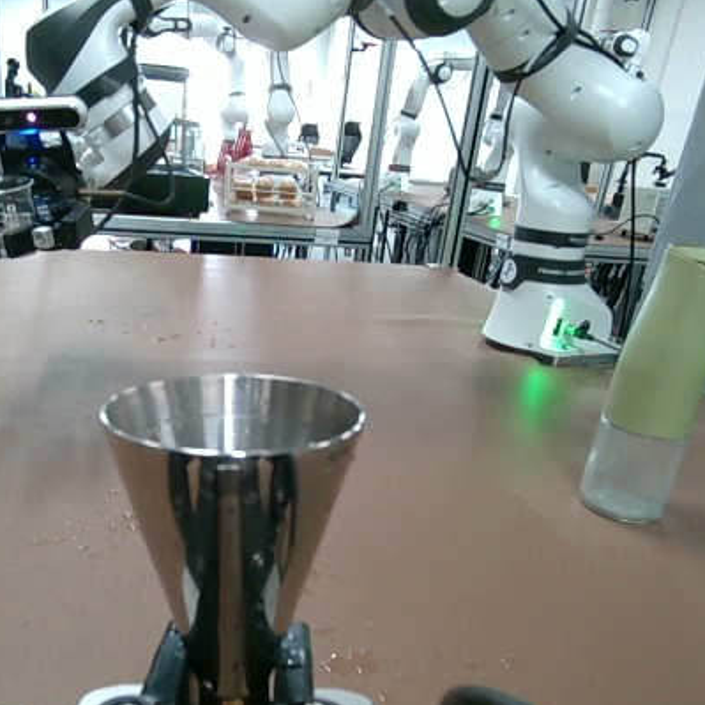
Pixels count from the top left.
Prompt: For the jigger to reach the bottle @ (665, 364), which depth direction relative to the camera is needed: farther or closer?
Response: farther

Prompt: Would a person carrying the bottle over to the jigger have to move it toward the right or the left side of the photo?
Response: left

